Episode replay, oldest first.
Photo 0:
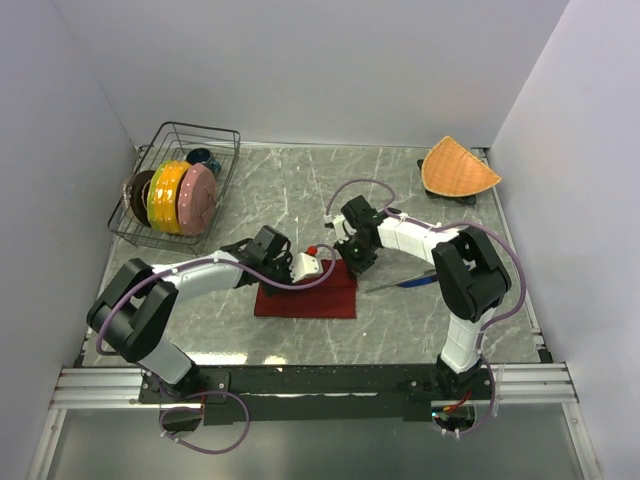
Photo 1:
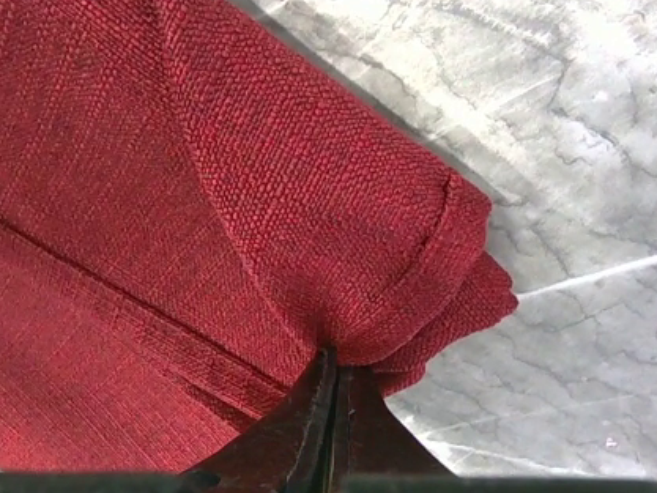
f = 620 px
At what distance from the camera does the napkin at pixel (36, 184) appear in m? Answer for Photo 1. 0.143 m
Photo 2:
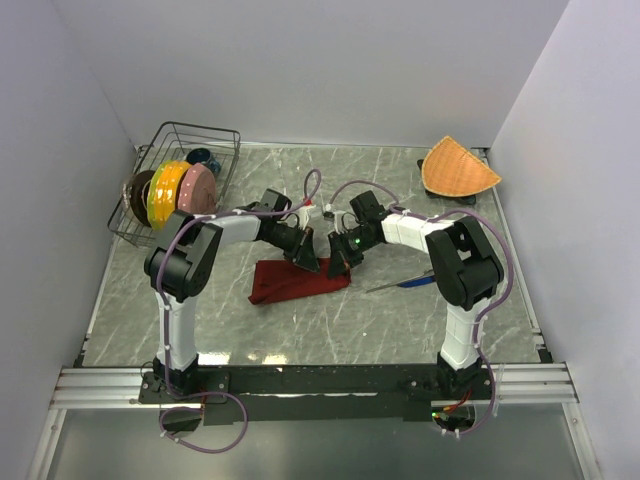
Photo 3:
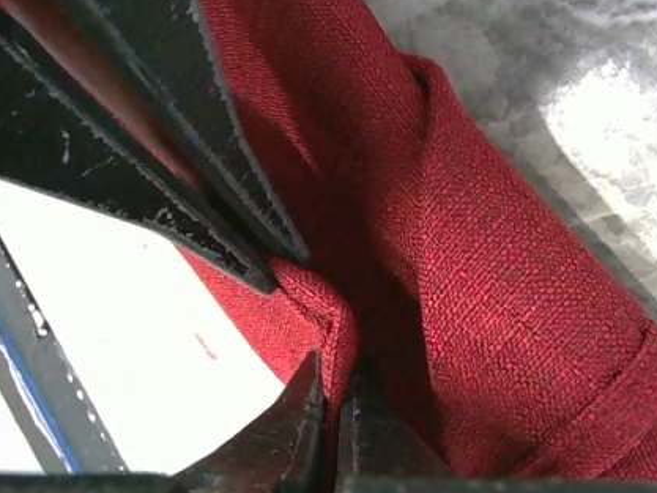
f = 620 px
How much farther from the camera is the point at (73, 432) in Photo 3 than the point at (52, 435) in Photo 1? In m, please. 0.174 m
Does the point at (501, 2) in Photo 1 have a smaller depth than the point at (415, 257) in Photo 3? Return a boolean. true
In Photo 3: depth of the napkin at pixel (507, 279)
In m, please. 0.110 m
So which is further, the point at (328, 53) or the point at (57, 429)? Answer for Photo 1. the point at (57, 429)
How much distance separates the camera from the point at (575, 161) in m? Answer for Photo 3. 0.120 m
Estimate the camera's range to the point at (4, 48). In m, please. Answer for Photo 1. 0.125 m
